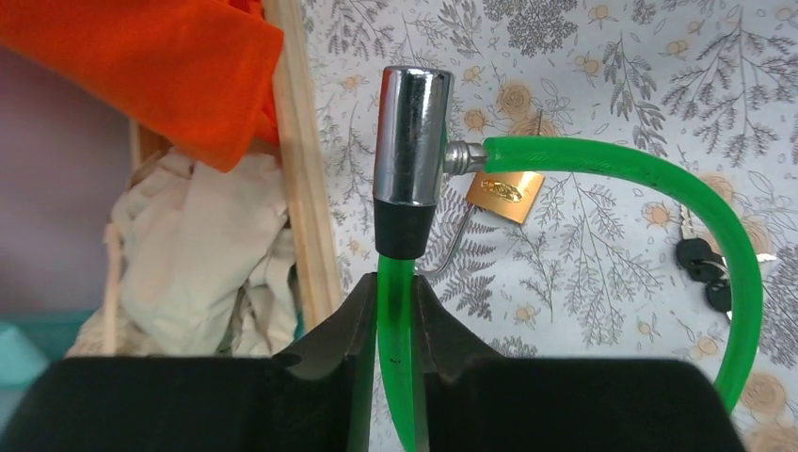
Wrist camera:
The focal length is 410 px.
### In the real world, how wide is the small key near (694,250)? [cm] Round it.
approximately 2 centimeters

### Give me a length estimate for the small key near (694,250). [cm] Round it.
approximately 4 centimeters

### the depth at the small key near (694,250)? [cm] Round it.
approximately 30 centimeters

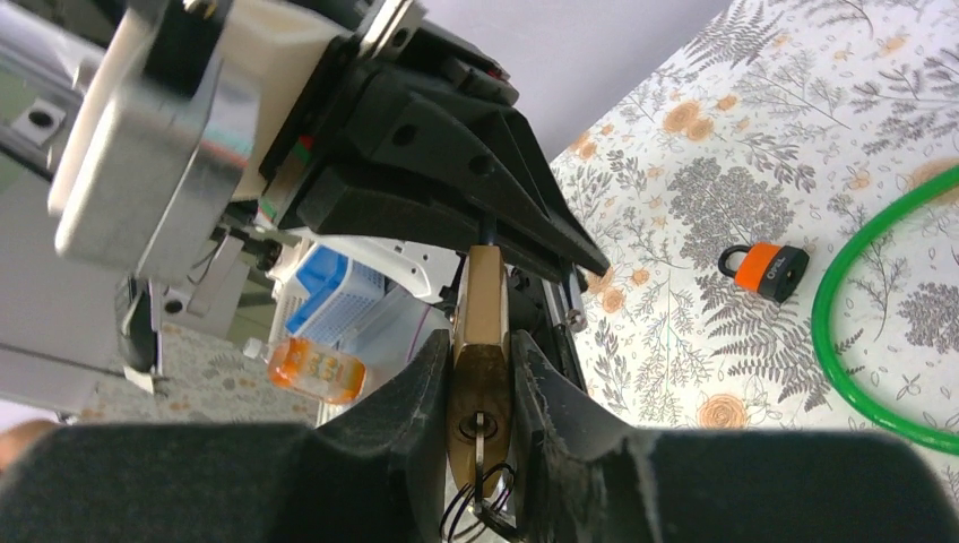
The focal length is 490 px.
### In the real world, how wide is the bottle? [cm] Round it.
approximately 9 centimeters

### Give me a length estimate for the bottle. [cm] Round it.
approximately 20 centimeters

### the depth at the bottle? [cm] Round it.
approximately 80 centimeters

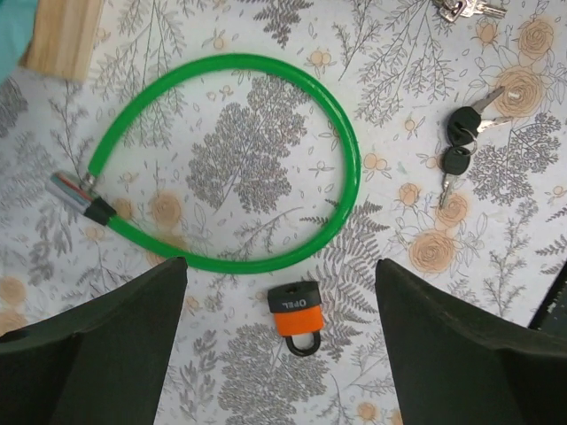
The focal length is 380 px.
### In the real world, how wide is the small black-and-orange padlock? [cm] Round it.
approximately 4 centimeters

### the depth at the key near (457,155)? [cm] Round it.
approximately 31 centimeters

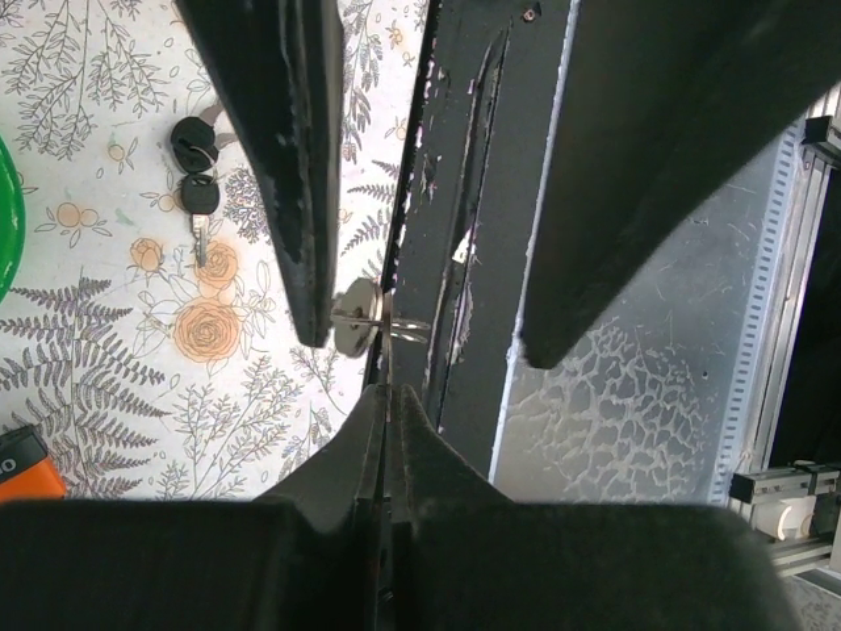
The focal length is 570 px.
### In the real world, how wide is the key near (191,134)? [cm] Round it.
approximately 2 centimeters

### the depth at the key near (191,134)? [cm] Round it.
approximately 32 centimeters

